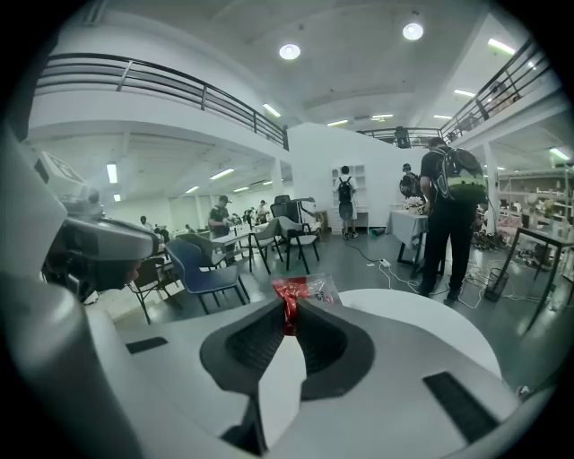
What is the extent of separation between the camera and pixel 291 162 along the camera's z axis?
178.40 inches

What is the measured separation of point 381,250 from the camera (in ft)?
7.47

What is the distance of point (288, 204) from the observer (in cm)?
277.8

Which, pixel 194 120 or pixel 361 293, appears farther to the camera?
pixel 194 120

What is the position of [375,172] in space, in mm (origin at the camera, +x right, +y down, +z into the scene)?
(2517, -1721, 3387)

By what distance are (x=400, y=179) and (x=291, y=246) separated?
3.75 metres

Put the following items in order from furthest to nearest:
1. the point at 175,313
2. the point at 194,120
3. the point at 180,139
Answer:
the point at 180,139
the point at 194,120
the point at 175,313

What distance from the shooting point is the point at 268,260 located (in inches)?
99.19

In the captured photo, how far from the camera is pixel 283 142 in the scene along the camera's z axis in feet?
14.83

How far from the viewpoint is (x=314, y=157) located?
160.77 inches

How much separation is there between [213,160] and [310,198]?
121.81 inches

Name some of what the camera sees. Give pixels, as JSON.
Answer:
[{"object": "wrapper", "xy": [303, 293]}]

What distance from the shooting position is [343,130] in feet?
11.42

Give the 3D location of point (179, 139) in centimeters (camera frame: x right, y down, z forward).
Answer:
(-228.0, -192.4, 204.1)

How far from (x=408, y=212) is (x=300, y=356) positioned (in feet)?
6.30

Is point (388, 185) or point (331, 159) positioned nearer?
point (388, 185)

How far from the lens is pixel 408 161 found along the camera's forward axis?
119.70 inches

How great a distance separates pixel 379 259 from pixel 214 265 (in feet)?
7.84
